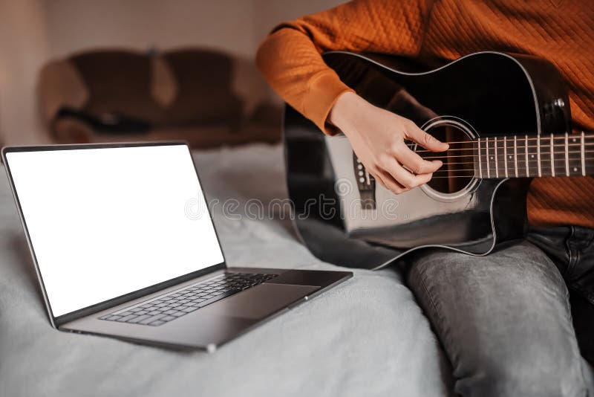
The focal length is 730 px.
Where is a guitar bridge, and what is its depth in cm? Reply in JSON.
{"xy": [364, 184], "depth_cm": 110.2}
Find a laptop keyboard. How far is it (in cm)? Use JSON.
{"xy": [186, 299], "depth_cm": 91.0}
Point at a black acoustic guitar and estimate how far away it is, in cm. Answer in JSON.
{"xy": [471, 176], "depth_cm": 98.5}
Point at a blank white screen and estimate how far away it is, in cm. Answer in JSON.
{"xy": [111, 219], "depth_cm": 94.3}
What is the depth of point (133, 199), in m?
0.980
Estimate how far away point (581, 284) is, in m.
0.982
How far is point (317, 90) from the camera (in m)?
1.091
